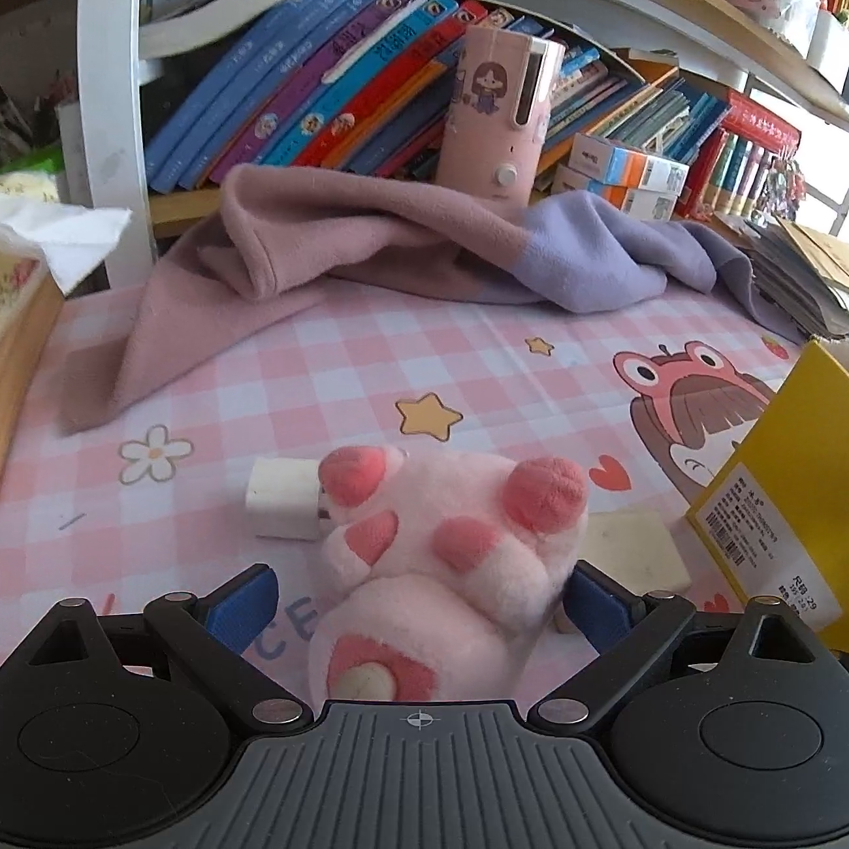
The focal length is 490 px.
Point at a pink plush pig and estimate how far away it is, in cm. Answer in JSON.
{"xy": [451, 555], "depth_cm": 11.5}
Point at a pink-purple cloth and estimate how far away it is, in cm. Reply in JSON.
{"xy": [255, 263], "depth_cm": 23.6}
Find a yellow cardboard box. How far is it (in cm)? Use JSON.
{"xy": [825, 511], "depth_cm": 15.2}
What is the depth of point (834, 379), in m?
0.141
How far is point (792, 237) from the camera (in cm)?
40.4
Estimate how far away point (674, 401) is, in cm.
30.3
